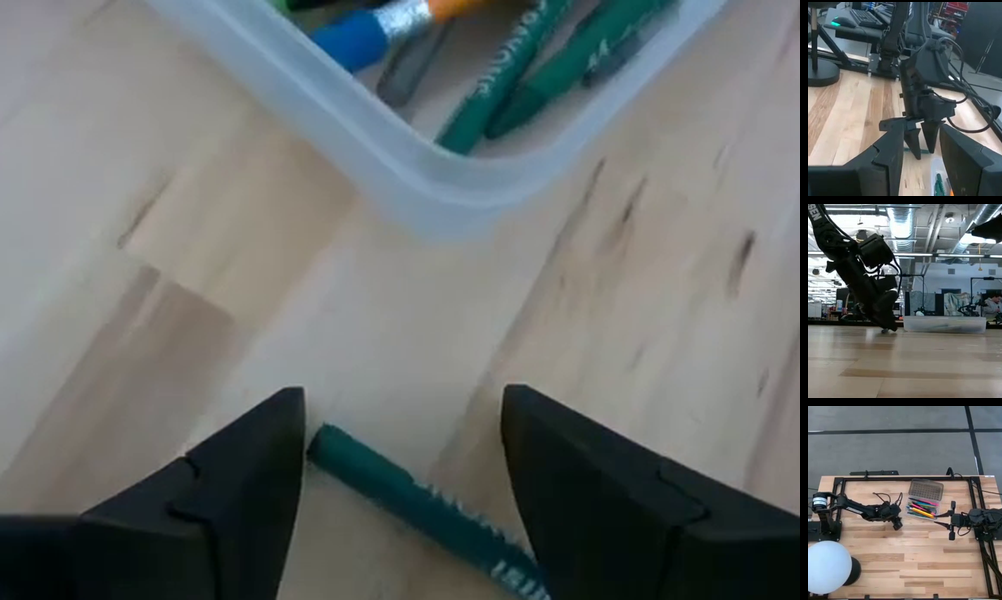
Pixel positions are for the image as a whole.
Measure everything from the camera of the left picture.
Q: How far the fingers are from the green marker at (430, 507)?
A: about 0.7 inches
